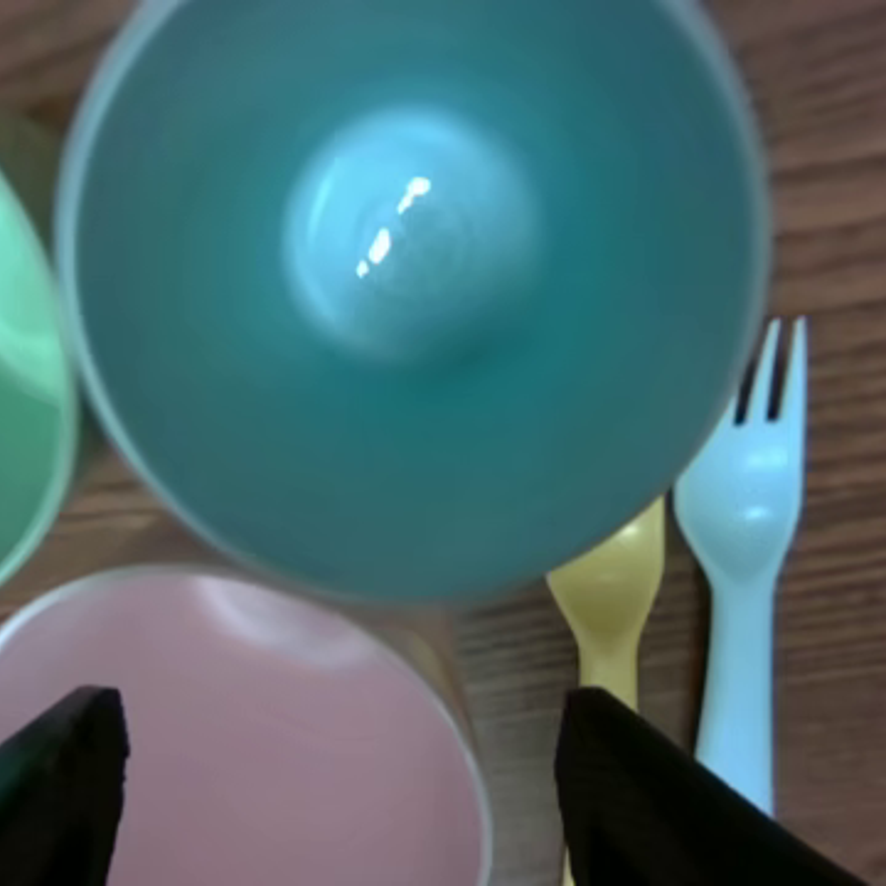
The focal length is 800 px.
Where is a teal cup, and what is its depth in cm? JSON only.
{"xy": [414, 230], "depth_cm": 15.6}
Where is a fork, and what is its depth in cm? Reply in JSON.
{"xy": [742, 481], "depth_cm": 16.5}
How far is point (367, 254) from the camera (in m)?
0.158
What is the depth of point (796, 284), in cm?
15.9
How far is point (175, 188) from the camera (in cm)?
10.9
